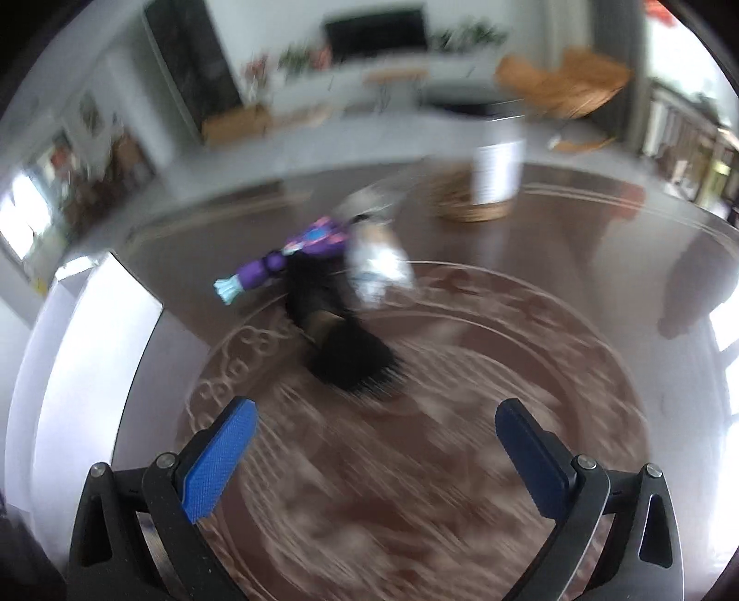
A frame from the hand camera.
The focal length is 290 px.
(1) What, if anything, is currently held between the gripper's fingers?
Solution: Nothing
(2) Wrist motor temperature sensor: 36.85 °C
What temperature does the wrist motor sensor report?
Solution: The wrist motor sensor reports a temperature of 36.85 °C.
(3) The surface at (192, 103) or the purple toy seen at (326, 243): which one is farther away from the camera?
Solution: The surface at (192, 103).
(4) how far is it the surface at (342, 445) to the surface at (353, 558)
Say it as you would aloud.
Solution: Six centimetres.
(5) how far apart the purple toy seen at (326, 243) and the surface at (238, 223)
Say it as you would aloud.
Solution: Fourteen centimetres.
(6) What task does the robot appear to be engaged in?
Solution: Apparently picking up tabletop items
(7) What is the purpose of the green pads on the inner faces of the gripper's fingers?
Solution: The pads are blue, not green; they presumably aid grip
